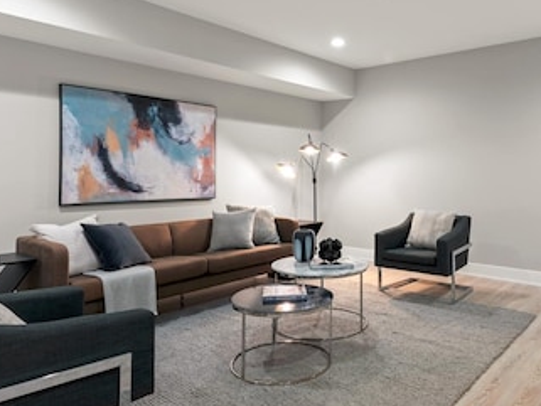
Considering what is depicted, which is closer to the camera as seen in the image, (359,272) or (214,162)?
(359,272)

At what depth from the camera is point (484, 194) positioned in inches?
190

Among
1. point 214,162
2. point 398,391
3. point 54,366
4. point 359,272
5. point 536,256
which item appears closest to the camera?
point 54,366

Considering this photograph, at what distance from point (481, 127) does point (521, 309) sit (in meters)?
2.15

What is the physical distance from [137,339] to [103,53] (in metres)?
3.12

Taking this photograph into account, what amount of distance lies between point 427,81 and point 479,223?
1868 millimetres

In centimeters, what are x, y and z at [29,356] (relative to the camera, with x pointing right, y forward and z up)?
(-81, 178, -53)

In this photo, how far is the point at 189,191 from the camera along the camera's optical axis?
5.04m

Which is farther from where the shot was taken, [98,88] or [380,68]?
[380,68]

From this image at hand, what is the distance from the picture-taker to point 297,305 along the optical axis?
271 centimetres

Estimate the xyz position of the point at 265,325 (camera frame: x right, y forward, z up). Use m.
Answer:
(0.00, 3.65, -0.97)

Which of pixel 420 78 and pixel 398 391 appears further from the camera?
pixel 420 78

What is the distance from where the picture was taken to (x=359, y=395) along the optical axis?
245 cm

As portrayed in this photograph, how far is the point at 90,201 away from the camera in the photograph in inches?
173

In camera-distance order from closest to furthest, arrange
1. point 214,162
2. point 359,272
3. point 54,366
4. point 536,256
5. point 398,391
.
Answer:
1. point 54,366
2. point 398,391
3. point 359,272
4. point 536,256
5. point 214,162

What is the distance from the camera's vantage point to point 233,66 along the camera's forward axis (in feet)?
15.3

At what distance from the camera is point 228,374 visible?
9.26ft

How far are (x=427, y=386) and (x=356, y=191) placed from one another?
12.8 ft

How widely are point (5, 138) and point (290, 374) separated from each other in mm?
2959

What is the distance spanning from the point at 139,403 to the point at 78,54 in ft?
10.3

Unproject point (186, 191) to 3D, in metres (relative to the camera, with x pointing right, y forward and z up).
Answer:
(-0.83, 5.02, 0.13)

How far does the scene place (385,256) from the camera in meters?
4.42

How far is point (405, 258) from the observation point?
4.23m
